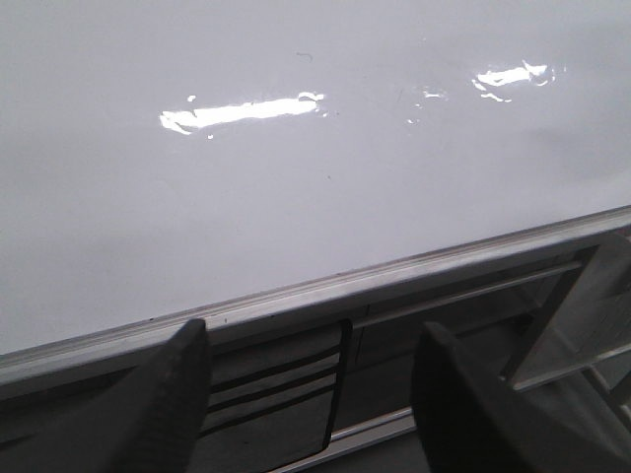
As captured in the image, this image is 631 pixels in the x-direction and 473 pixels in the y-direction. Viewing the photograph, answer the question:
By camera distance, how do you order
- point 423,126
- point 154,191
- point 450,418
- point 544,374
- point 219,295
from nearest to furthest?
point 450,418, point 154,191, point 219,295, point 423,126, point 544,374

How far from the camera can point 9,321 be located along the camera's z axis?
0.301m

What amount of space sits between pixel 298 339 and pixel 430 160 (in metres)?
0.206

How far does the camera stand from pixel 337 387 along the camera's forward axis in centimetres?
54.5

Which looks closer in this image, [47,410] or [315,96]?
[315,96]

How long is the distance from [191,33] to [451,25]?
192 millimetres

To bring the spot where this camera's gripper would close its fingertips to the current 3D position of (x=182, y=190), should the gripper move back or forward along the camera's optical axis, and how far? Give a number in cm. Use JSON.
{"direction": "forward", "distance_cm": 20.6}

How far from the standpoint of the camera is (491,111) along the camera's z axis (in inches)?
15.47

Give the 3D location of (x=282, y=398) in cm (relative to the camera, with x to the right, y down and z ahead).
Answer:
(-3.5, 19.0, 51.1)

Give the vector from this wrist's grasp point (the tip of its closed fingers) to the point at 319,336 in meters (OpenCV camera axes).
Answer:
(0.004, 0.082, 0.351)

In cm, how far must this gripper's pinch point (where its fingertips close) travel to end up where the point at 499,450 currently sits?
5.3

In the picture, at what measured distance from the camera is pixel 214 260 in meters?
0.337

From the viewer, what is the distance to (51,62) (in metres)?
0.288

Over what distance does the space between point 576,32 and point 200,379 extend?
431mm

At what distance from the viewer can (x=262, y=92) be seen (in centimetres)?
32.9

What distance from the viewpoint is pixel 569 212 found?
17.26 inches

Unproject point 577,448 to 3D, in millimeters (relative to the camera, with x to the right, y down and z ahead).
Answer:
(36, 32, 68)

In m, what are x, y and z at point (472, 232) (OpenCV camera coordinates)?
(0.131, 0.013, 0.407)

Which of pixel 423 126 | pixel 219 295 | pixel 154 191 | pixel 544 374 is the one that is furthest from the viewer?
pixel 544 374

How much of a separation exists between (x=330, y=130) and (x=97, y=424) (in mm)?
297

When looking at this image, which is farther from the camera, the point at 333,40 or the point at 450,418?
the point at 333,40

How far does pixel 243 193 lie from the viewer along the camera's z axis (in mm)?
336

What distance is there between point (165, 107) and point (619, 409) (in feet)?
4.193

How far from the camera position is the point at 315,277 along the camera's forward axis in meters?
0.364

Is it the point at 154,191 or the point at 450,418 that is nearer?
the point at 450,418

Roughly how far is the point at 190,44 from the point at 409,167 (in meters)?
0.180

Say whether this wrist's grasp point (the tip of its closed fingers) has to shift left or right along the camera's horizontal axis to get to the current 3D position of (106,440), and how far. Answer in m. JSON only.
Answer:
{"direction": "left", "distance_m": 0.028}
